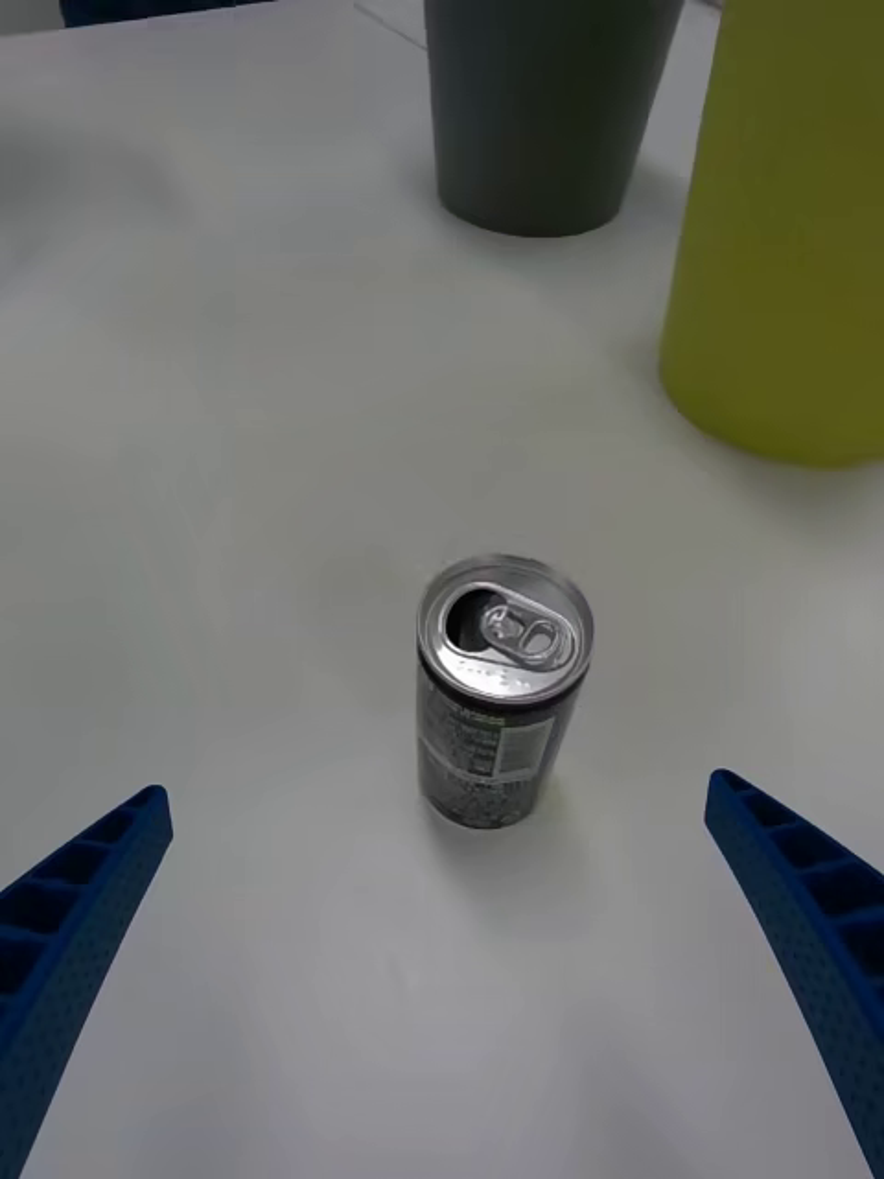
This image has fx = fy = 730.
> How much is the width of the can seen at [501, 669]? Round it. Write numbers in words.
Two inches.
